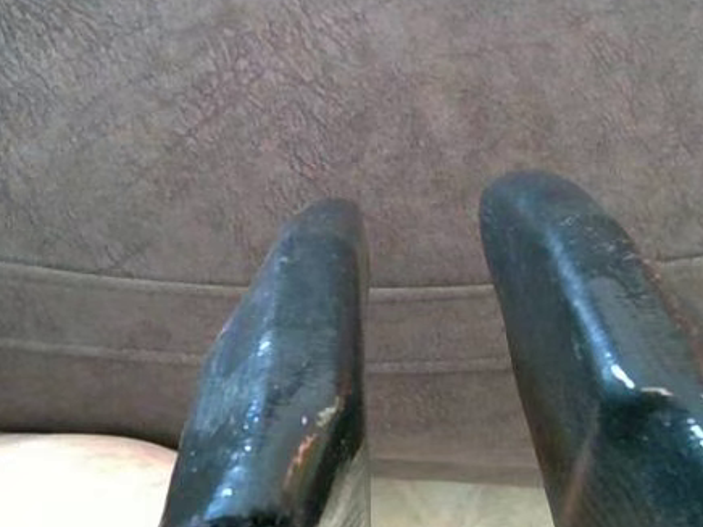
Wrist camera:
Seen from the camera, of pixel (41, 273) and pixel (228, 334) the further one is pixel (41, 273).
The estimated depth of pixel (407, 519) from the camera is 55.4 centimeters.
The distance from the camera to pixel (661, 178) is 21.7 centimeters.
From the viewpoint of this photo, pixel (95, 252) is 21.9 centimeters away.
Straight-line distance, pixel (661, 178) to pixel (228, 334): 19.5 centimeters.
Measured from the camera, pixel (18, 313) is 23.2 centimeters away.
Taking depth into account, pixel (384, 52) and pixel (95, 252) are 11.8 centimeters apart.
